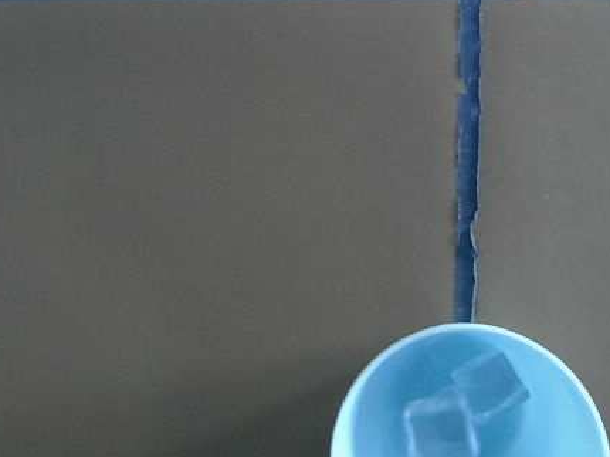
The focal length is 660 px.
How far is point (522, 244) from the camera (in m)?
0.268
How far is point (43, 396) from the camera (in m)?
0.276
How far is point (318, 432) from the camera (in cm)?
26.6
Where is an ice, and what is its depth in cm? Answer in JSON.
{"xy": [485, 381], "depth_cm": 25.3}
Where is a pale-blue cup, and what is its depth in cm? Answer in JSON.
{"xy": [546, 454], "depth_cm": 22.7}
